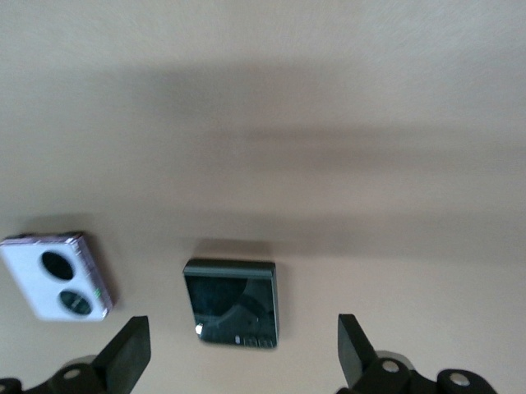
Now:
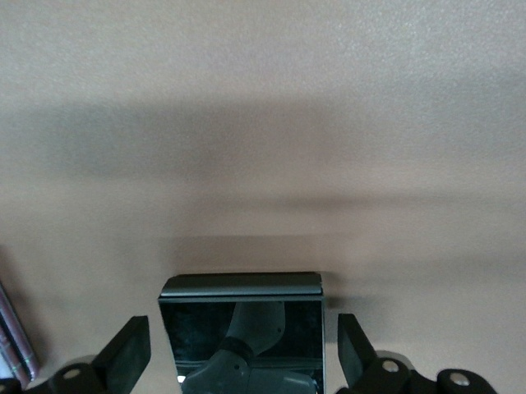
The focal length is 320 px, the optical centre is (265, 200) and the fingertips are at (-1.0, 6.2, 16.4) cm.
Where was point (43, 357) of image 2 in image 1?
[115, 299]
